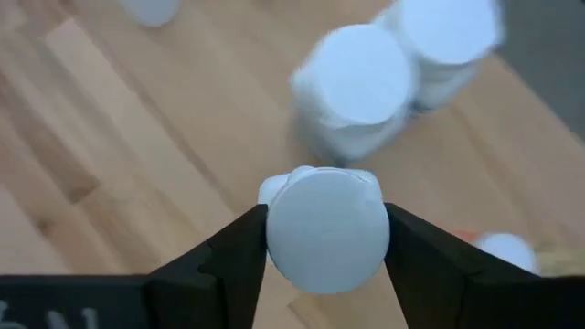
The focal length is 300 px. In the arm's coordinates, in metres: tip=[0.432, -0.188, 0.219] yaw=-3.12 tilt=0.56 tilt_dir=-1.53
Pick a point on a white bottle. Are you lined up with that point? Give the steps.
White bottle: at (354, 80)
Spot straight below the gripper: (326, 218)
Offset right in the picture ≈ 0.009 m
Offset up in the picture ≈ 0.047 m
Picture right, in the arm's axes = (cos(yaw), sin(yaw)) = (cos(-3.12), sin(-3.12)) = (-1.000, -0.022)
Picture up, in the arm's axes = (-sin(yaw), cos(yaw)) = (0.022, -1.000)
Move = offset right × picture right + offset up × picture up = 0.009 × (-1.000, -0.022) + 0.047 × (0.022, -1.000) = (-0.008, -0.047) m
Goal = tip + move = (0.432, -0.188) + (-0.008, -0.047) = (0.424, -0.235) m
Length of the move = √((-0.008)² + (-0.047)²) = 0.048 m
Lined up (within 0.02 m)? 0.048 ≥ 0.02, so no
